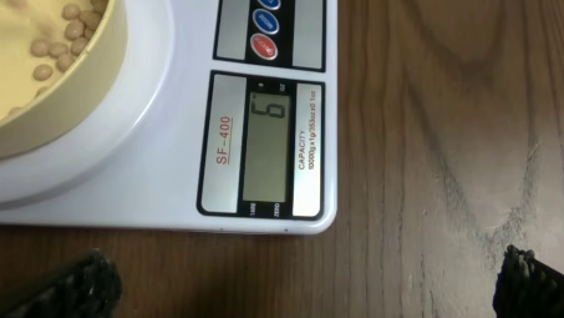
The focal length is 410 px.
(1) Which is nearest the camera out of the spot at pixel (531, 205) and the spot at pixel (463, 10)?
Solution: spot at pixel (531, 205)
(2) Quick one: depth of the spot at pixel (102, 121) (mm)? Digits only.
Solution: 167
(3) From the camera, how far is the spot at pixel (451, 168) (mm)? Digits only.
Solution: 206
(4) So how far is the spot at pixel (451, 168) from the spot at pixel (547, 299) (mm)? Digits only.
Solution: 134
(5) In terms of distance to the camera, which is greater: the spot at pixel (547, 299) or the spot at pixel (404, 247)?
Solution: spot at pixel (404, 247)
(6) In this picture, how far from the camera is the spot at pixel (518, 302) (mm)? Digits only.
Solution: 90
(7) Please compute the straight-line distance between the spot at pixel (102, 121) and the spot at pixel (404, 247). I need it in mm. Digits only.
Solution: 146
